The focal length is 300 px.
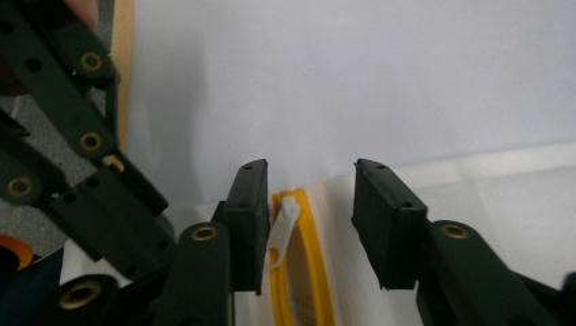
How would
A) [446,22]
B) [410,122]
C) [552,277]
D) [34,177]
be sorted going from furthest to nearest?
1. [446,22]
2. [410,122]
3. [552,277]
4. [34,177]

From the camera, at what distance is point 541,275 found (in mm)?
103

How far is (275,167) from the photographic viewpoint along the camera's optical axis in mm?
129

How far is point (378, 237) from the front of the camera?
0.236 ft

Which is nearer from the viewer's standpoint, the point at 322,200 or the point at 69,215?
the point at 69,215

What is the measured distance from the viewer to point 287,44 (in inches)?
6.32

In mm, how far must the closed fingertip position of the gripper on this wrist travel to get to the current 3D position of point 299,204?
11

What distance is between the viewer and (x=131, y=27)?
16.5 cm

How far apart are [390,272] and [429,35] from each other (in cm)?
14.8

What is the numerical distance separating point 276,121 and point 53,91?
3.29 inches

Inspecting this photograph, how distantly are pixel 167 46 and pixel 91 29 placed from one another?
80 millimetres

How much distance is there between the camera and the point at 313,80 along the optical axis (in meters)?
0.150

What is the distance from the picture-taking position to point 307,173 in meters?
0.128

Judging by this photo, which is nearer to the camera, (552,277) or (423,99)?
(552,277)

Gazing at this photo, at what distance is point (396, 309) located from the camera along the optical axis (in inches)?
3.99

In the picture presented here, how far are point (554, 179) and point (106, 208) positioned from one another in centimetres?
16.6

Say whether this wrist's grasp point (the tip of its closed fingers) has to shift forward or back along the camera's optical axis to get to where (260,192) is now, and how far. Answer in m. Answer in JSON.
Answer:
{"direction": "back", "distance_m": 0.036}

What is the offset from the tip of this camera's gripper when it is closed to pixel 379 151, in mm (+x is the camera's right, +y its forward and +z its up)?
(32, 20, 12)

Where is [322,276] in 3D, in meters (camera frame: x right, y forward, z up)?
(0.013, 0.105, -0.041)

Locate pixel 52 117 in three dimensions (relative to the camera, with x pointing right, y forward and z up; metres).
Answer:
(-0.064, 0.079, 0.012)

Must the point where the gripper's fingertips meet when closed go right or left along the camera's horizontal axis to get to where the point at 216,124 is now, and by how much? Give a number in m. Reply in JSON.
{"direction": "left", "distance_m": 0.042}

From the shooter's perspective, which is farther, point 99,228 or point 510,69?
point 510,69

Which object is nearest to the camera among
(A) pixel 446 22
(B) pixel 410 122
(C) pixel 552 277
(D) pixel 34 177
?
(D) pixel 34 177

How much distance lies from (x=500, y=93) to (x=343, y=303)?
5.06 inches

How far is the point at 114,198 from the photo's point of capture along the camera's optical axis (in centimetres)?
8.5

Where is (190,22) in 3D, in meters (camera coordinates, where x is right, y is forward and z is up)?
(-0.055, 0.168, 0.080)

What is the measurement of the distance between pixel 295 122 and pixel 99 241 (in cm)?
9.0
